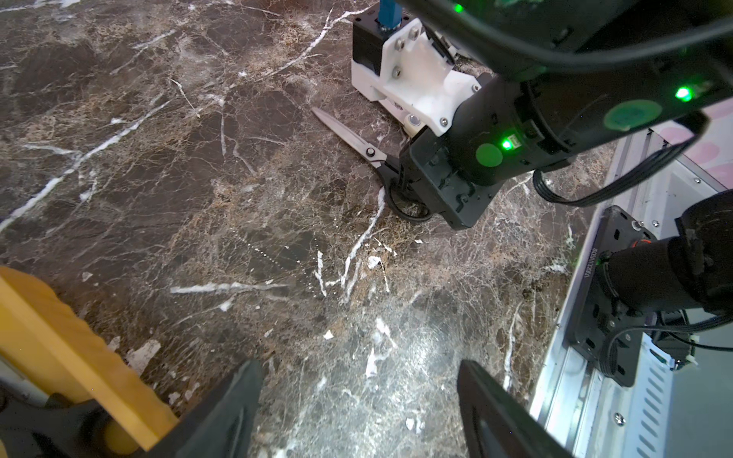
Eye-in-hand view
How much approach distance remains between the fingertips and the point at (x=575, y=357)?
10.9 cm ahead.

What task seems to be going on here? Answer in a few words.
Robot arm handling scissors

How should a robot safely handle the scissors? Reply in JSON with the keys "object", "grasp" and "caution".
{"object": "scissors", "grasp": "hold by the handles with the blades closed", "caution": "keep the pointed tip away from people and cables"}

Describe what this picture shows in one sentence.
Black robot arms with green lights are positioned over a dark brown marbled surface with white veins, where a pair of scissors with dark handles lies beside one arm, and part of a yellow object shows at the lower left.

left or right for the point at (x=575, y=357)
My answer: right.

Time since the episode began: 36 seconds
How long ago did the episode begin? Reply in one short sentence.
The episode began 36 seconds ago.

